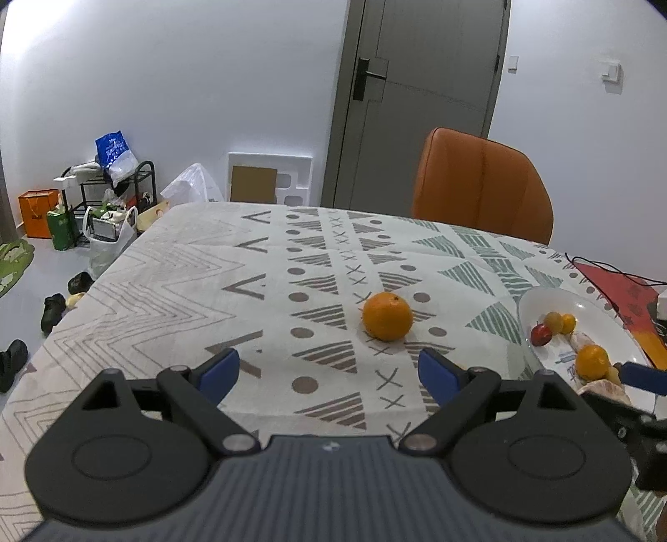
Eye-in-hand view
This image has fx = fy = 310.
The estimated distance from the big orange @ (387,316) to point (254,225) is 23.7 cm.
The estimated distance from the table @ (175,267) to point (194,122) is 148.7 cm.
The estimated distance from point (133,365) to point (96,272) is 157.5 cm.
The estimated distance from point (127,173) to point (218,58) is 78.0 cm.
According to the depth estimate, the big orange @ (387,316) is 25.0 cm from the camera.
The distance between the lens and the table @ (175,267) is 30.3 cm.
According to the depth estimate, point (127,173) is 134.7 cm from the camera.
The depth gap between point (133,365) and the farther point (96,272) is 111.8 cm.
